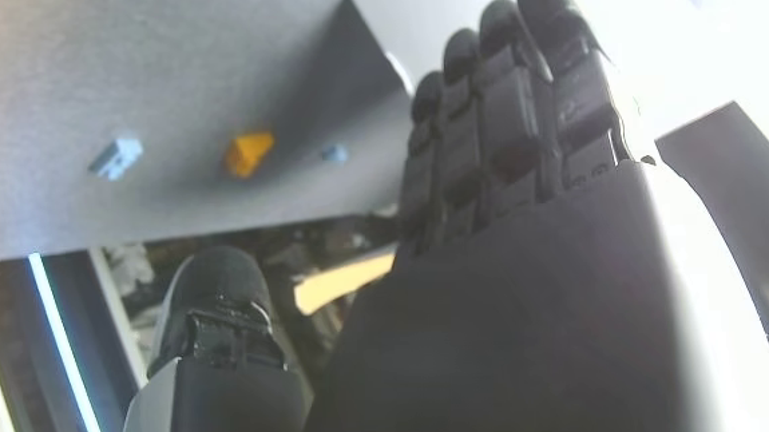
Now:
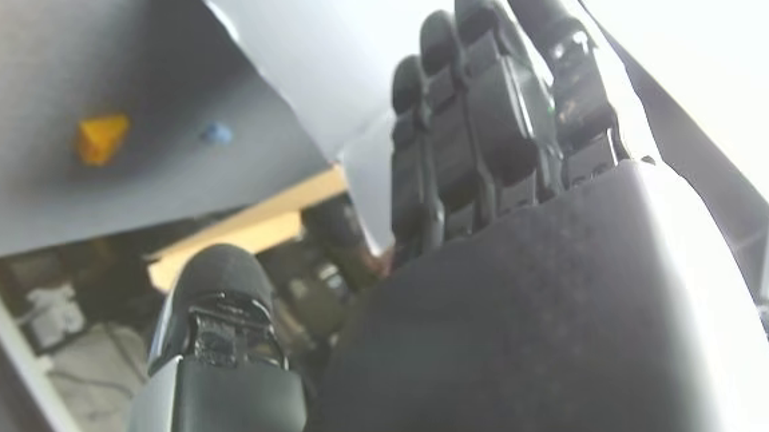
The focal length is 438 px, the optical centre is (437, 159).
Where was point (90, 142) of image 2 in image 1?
[241, 155]
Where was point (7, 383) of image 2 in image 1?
[112, 355]
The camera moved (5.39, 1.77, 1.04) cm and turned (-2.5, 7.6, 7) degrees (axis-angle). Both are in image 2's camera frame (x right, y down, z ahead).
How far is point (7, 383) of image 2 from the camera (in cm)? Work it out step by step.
Match in image 1: (112, 355)
Lens distortion: too large to triangulate
Depth by eye ≈ 51.2 cm
